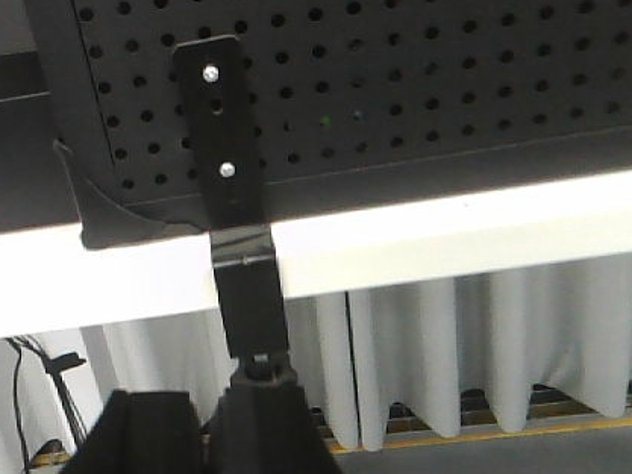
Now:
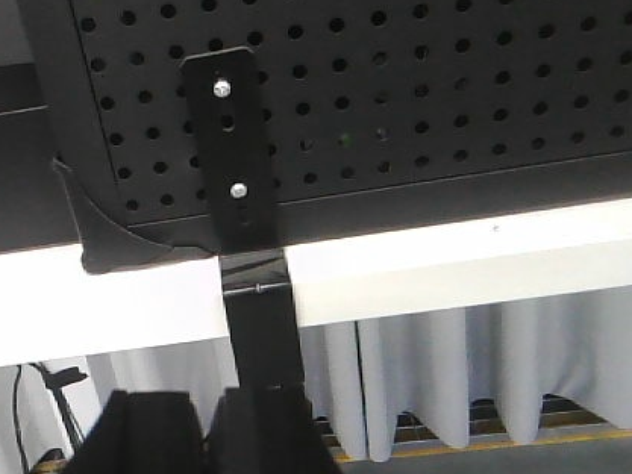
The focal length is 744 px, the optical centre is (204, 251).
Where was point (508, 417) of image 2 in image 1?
[497, 407]
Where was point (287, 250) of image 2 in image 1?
[273, 226]
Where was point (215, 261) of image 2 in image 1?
[206, 237]
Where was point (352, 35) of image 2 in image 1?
[329, 24]
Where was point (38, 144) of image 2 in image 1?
[40, 128]
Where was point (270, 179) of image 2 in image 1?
[256, 159]
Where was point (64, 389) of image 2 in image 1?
[63, 375]
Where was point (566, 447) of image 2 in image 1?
[554, 436]
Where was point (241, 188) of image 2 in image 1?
[230, 168]
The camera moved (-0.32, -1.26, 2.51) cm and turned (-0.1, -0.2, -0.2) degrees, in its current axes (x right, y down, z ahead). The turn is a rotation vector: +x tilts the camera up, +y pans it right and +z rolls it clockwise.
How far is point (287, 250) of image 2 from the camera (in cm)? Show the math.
Same point in image 1: (273, 226)
Lens distortion: small
With the camera's turn undone = (273, 226) rotated by (0.1, 0.2, 0.2) degrees = (276, 225)
Parallax in y = 225 - 250 = -25 px
Pixels from centre = 225 - 251 = -26 px
Depth = (focal length * move down - pixels from centre * move ahead) / parallax = (744 * (-1.26) - (-26) * 2.51) / (-25) = (-937.44 - (-65.26)) / (-25) = -872.18 / (-25) = 34.9 cm
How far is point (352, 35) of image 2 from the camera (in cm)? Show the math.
Same point in image 1: (329, 24)
Lens distortion: small
With the camera's turn undone = (329, 24) rotated by (0.1, 0.2, 0.2) degrees = (333, 23)
Parallax in x = 333 - 352 = -19 px
Pixels from centre = 333 - 204 = 129 px
Depth = (focal length * move right - pixels from centre * move ahead) / parallax = (744 * (-0.32) - 129 * 2.51) / (-19) = (-238.08 - 323.79) / (-19) = -561.87 / (-19) = 29.6 cm
